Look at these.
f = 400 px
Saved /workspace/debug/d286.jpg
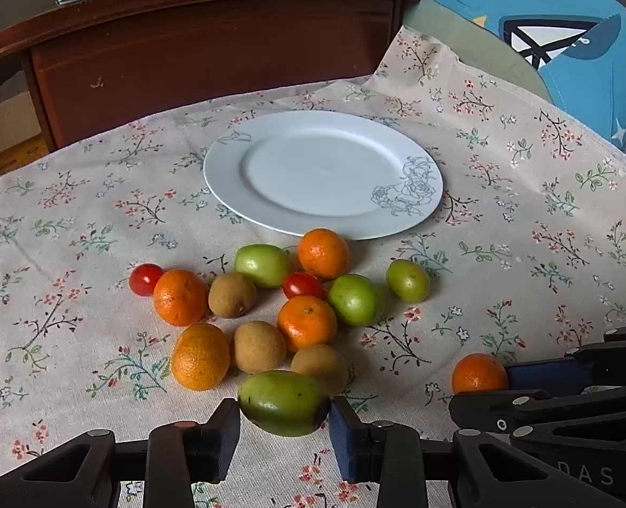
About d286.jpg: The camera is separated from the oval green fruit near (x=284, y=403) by 13.3 cm.
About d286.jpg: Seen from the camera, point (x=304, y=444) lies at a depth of 17.4 cm.
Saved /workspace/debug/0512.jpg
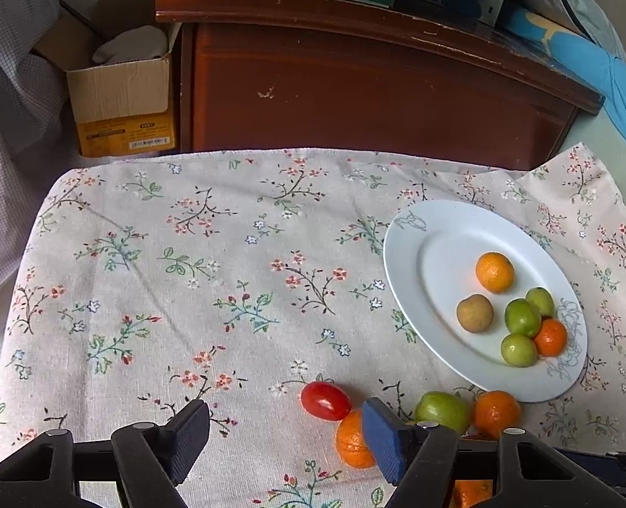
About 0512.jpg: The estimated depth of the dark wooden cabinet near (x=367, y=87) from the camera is 34.5 cm.
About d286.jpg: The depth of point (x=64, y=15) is 27.0 cm.
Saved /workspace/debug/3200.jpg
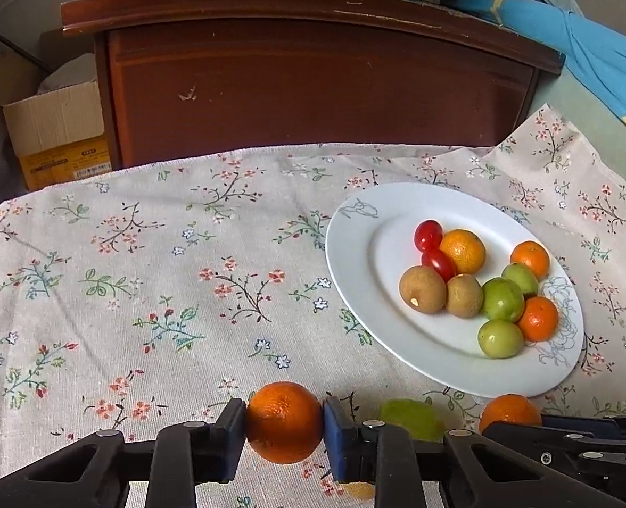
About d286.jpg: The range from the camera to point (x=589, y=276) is 27.8 cm.
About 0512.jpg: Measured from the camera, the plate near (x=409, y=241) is 31.6 cm away.
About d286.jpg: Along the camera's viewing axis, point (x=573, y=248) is 30.2 cm out.
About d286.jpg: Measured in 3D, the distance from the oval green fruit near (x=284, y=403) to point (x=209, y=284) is 13.0 cm.
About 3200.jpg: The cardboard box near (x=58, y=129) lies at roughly 37.3 cm from the camera.
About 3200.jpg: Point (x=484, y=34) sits 31.4 cm from the camera.
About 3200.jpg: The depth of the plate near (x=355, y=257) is 26.0 cm.
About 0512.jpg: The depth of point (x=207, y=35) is 28.0 cm.
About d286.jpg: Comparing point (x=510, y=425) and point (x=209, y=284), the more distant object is point (x=209, y=284).
